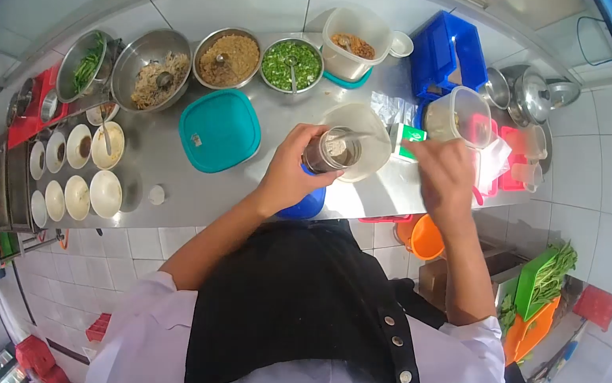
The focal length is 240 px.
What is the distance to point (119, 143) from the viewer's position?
0.612m

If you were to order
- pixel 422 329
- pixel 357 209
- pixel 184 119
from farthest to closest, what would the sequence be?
1. pixel 357 209
2. pixel 184 119
3. pixel 422 329

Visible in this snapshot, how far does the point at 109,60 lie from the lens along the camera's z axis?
16.97 inches

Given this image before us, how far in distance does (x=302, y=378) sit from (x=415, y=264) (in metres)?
1.793

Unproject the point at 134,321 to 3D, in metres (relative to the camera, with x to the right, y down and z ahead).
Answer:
(-0.185, 0.138, 0.186)

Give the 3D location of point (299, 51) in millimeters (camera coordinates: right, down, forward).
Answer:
(-16, -400, 614)

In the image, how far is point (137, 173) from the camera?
649mm

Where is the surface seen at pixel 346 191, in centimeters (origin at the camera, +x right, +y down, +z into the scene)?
(12.0, 0.0, 72.2)

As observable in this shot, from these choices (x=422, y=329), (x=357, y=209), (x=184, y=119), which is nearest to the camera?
(x=422, y=329)

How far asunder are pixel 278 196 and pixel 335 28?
0.568 m

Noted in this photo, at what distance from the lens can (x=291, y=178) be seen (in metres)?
0.380

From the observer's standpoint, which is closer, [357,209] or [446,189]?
[446,189]

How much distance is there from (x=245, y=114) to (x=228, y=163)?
0.110 m

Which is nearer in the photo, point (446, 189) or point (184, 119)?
point (446, 189)

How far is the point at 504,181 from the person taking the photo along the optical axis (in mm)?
769

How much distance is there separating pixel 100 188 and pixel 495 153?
4.445 ft

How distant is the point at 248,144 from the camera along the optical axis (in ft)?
1.626

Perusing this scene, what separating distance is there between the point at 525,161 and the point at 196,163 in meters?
1.236

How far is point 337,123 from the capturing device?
56.7cm

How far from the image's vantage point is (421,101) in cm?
70.4

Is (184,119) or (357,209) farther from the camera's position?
(357,209)

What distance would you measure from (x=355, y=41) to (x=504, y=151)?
636 millimetres

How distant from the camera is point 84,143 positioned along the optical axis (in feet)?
1.949
